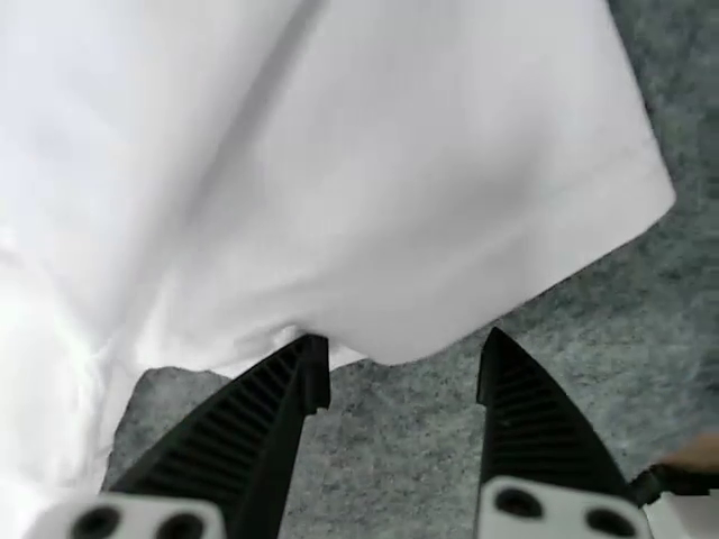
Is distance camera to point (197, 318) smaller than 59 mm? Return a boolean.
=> false
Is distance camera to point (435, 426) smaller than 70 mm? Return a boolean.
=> false
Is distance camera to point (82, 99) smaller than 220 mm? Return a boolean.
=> true
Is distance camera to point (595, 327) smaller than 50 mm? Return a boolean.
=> false
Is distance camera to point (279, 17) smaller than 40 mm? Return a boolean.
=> false
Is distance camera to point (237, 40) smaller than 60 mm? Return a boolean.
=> false
